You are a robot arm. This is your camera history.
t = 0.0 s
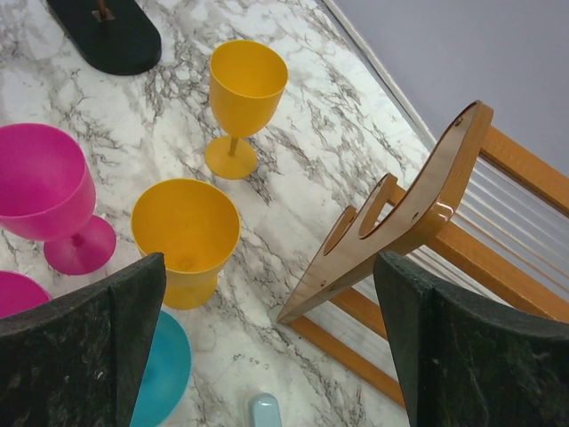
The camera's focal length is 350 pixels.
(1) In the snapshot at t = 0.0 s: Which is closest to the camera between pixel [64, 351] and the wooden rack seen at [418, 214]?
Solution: Pixel [64, 351].
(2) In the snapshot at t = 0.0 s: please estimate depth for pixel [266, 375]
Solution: 0.397 meters.
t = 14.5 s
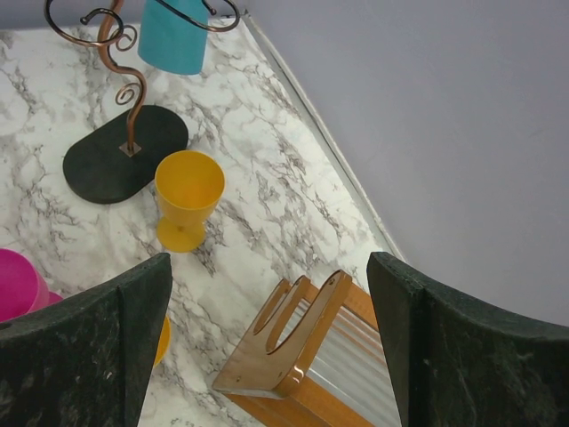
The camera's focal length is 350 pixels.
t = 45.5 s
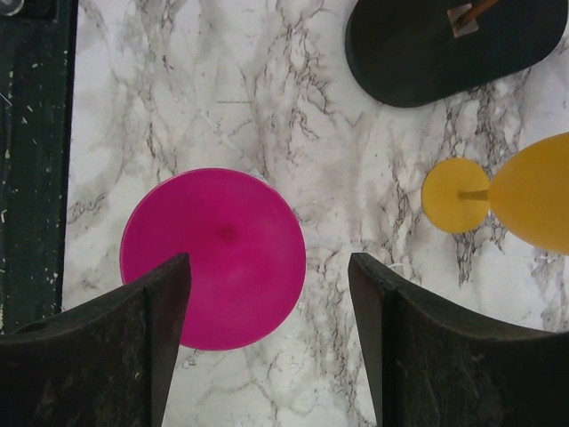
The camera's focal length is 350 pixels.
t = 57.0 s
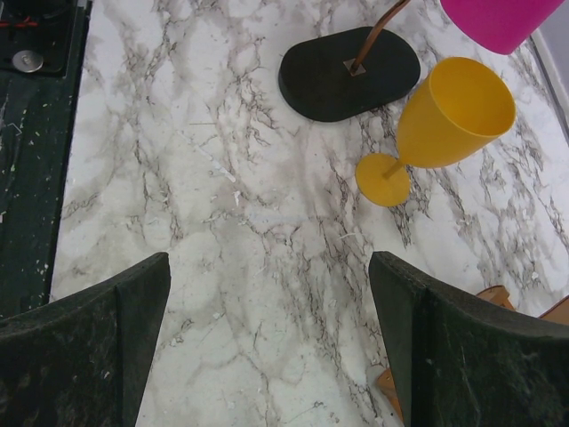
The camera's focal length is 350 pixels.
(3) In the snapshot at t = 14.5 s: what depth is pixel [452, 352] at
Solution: 0.078 meters.
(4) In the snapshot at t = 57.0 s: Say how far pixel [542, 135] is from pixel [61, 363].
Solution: 0.674 meters.
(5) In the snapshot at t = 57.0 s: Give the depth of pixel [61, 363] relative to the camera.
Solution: 0.075 meters.
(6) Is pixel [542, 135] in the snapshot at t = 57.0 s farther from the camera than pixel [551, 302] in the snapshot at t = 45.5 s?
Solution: Yes.
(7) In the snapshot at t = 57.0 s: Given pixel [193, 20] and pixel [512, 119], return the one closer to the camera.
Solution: Pixel [512, 119].
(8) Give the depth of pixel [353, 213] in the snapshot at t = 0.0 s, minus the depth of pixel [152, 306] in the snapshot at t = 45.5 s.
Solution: 0.376 meters.
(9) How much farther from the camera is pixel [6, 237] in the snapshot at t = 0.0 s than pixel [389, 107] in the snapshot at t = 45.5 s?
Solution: 0.053 meters.
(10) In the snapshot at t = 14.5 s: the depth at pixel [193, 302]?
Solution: 0.527 meters.
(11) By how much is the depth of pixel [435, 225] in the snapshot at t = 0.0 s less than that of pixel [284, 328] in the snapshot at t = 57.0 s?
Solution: 0.191 meters.
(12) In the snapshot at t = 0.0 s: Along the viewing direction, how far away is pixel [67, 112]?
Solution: 0.470 meters.
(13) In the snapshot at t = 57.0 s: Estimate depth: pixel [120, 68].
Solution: 0.417 meters.
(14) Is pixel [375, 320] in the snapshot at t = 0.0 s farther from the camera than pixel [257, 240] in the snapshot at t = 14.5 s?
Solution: No.
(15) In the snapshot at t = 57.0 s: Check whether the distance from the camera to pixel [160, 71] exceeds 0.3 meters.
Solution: Yes.
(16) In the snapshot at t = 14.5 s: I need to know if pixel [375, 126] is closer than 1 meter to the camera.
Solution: Yes.
